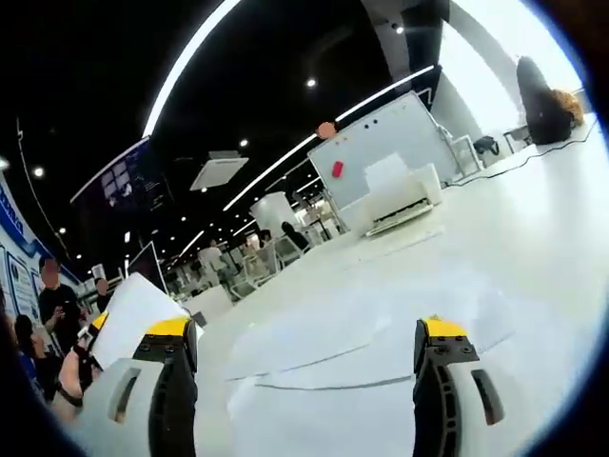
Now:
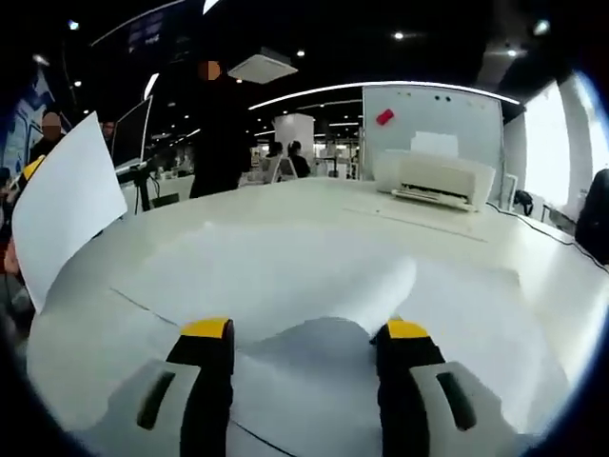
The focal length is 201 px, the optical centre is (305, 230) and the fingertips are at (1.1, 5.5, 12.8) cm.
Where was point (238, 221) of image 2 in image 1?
[273, 313]
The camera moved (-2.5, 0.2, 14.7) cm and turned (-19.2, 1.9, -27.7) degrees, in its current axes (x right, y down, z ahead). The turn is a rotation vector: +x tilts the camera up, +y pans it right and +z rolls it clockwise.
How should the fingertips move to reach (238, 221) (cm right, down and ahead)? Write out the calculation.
Match in image 1: (273, 313)
Lens distortion: too large to triangulate
Depth ≈ 33.4 cm
Right of the camera ≈ -11.6 cm
Down from the camera ≈ -1.6 cm
From the fingertips = (right, down, depth) - fingertips = (-11.6, -1.6, 33.4) - (1.1, 5.5, 12.8) = (-12.7, -7.1, 20.6) cm
If I closed now, would that point be between the fingertips? no
